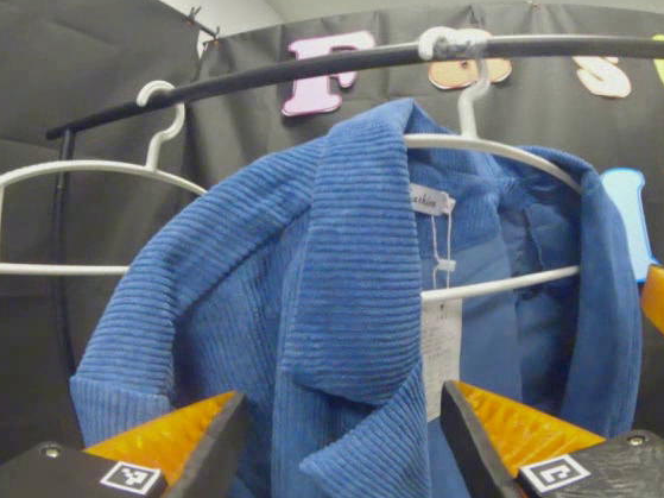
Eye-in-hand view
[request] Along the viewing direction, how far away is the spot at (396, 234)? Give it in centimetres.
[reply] 14 centimetres
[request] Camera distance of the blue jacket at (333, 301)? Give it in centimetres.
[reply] 14 centimetres
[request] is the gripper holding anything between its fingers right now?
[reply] no, the fingers are open and nothing is gripped between them.
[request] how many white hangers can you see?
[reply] there are two white hangers.
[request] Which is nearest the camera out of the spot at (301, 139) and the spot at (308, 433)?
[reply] The spot at (308, 433)
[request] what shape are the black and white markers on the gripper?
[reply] they're square.
